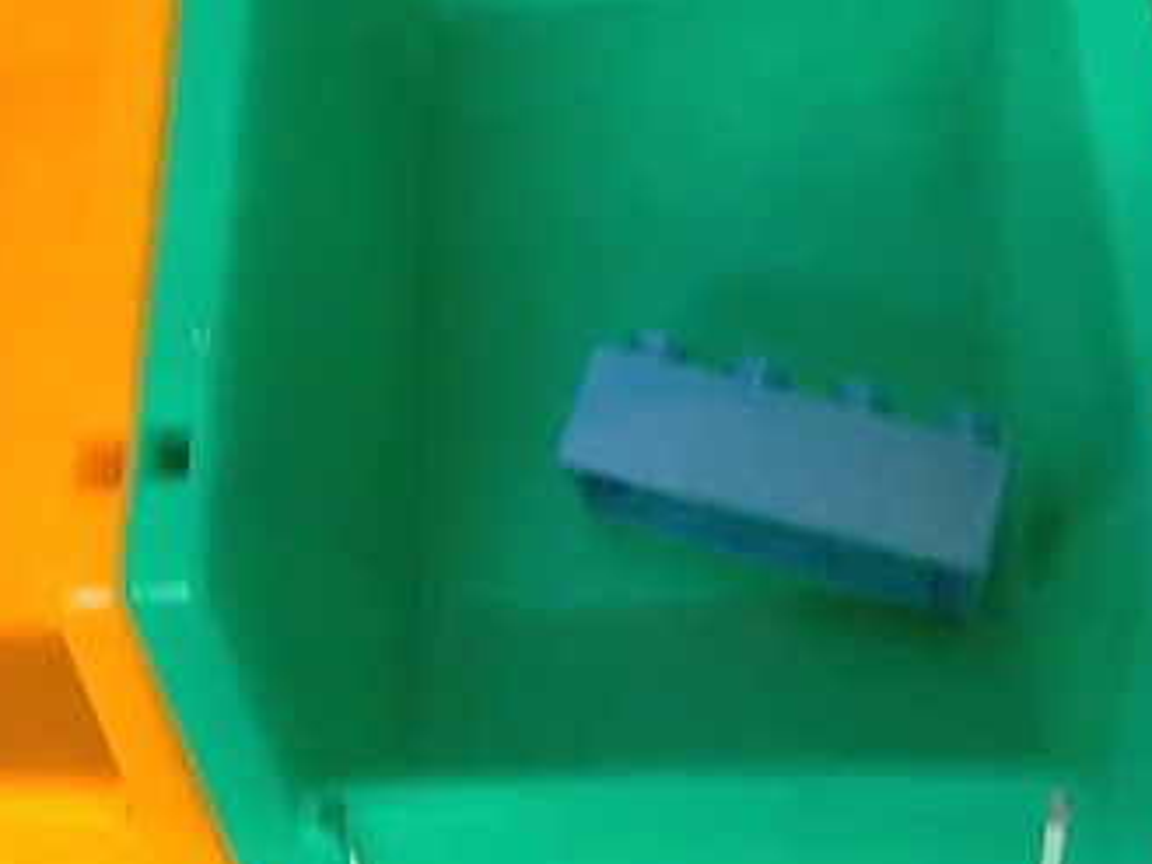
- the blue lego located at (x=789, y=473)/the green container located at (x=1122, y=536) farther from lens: The blue lego.
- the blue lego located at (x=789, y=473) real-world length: 63 millimeters.
